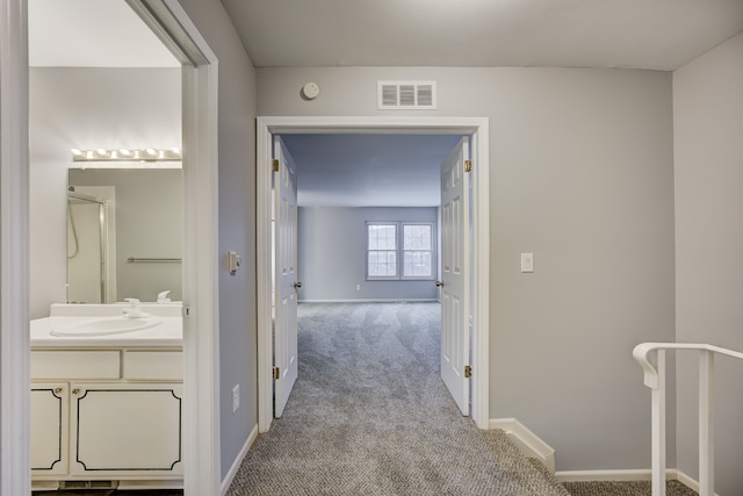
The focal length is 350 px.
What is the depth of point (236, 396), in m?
1.86
